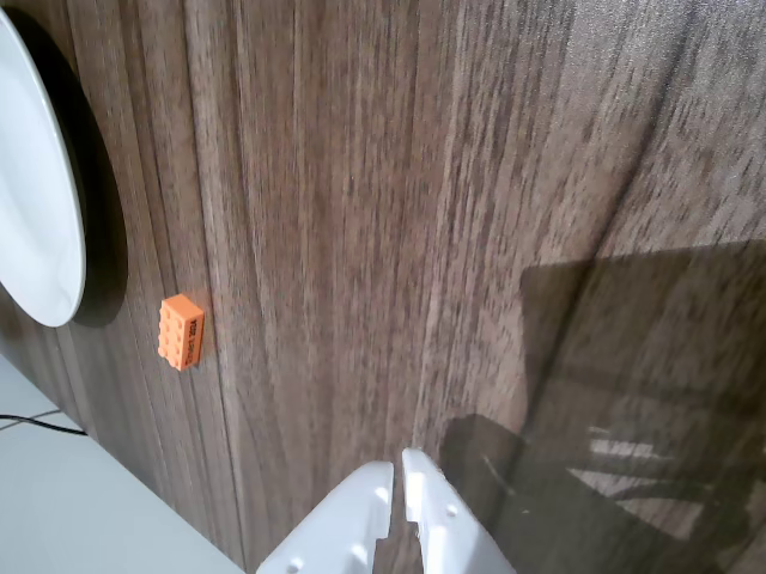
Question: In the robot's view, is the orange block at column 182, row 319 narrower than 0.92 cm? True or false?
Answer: False.

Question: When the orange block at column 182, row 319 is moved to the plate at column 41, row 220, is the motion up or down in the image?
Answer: up

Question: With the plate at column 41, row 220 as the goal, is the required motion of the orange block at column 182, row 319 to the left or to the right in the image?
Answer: left

